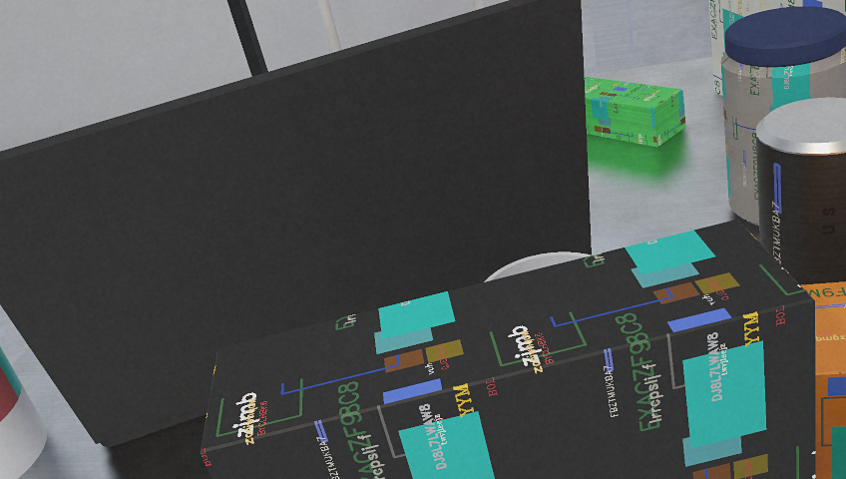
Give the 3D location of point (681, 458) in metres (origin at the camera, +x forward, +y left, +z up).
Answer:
(0.313, -0.093, -0.078)

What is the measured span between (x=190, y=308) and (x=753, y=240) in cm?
32.2

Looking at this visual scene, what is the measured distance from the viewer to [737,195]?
2.016 ft

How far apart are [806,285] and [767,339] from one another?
15.6cm

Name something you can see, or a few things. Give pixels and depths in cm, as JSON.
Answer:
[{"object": "laptop", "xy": [291, 205], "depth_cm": 48.8}]

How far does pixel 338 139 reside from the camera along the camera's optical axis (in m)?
0.47

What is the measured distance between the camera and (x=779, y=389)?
0.994ft

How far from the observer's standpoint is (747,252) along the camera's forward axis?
1.039ft

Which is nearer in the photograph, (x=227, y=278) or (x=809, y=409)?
(x=809, y=409)

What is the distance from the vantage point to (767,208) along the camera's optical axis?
0.49 metres

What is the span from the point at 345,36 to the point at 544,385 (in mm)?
3672

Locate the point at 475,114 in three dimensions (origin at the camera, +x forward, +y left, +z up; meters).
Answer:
(0.488, -0.029, 0.070)

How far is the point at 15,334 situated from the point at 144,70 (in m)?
1.73

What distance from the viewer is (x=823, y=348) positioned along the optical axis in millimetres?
388

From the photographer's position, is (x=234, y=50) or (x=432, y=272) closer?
(x=432, y=272)

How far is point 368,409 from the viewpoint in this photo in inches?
11.34

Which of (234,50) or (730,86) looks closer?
(730,86)

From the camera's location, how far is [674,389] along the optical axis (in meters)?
0.30
